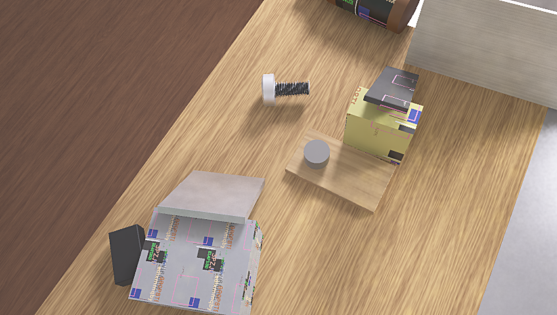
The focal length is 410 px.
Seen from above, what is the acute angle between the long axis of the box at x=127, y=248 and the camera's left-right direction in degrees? 73
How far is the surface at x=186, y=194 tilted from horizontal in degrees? 46
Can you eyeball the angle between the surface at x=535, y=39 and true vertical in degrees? 0
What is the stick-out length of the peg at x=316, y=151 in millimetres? 17
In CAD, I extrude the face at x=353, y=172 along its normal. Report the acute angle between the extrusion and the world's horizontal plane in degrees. 90
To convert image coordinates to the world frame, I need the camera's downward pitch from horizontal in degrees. 65
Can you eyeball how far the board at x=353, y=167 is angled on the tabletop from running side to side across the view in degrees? 30
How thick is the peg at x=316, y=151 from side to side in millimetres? 28
